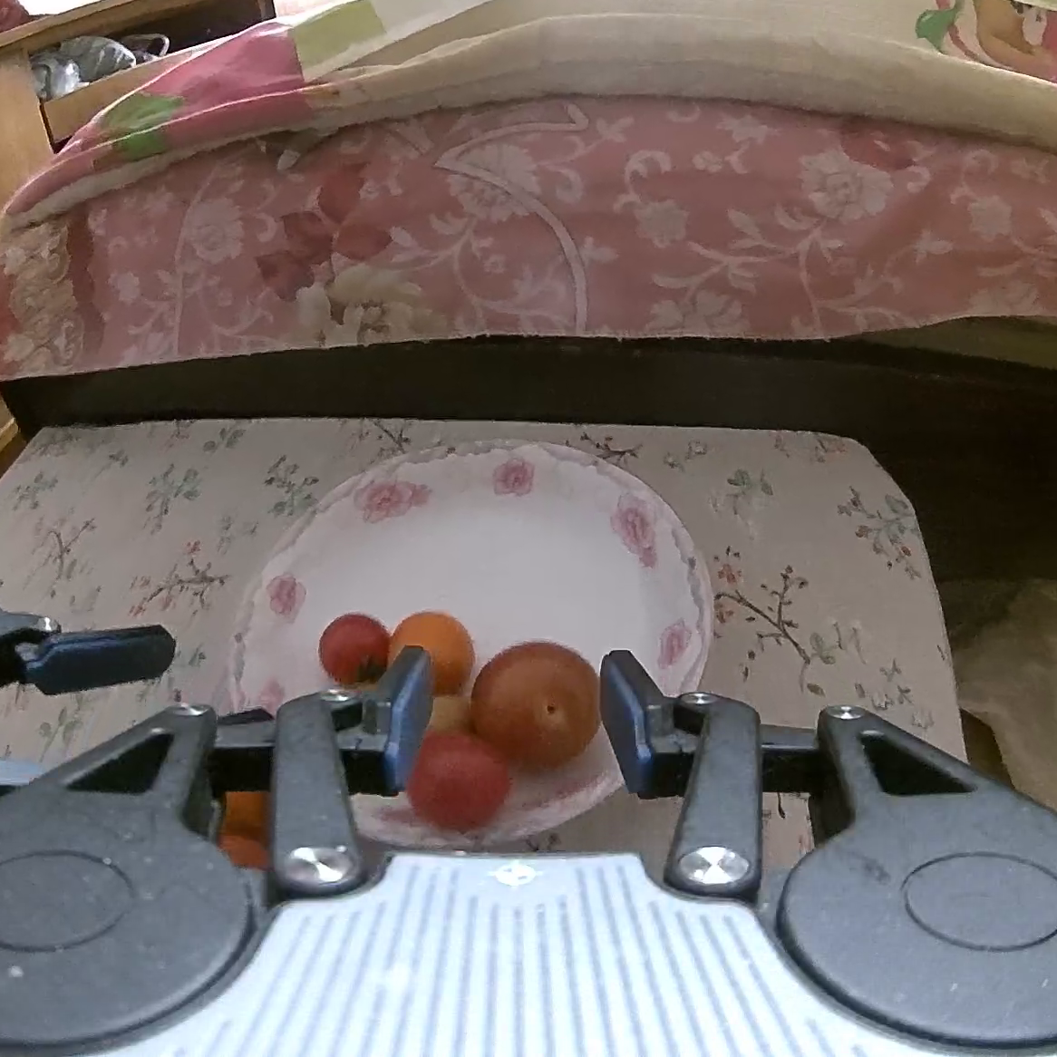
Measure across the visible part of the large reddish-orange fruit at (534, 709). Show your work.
True size ≈ 4.2 cm
Edge pixels: (534, 642), (534, 772)
Size in the image = 772 − 642 = 130 px
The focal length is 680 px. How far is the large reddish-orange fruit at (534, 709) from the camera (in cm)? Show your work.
Distance from the camera = focal length × true size / size in the image = 680 × 4.2 / 130 = 22.0 cm
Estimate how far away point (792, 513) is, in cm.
29.4
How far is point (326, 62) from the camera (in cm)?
27.7
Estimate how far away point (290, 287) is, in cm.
34.0
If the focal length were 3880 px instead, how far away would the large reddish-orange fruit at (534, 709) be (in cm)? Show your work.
Distance from the camera = focal length × true size / size in the image = 3880 × 4.2 / 130 = 125.4 cm
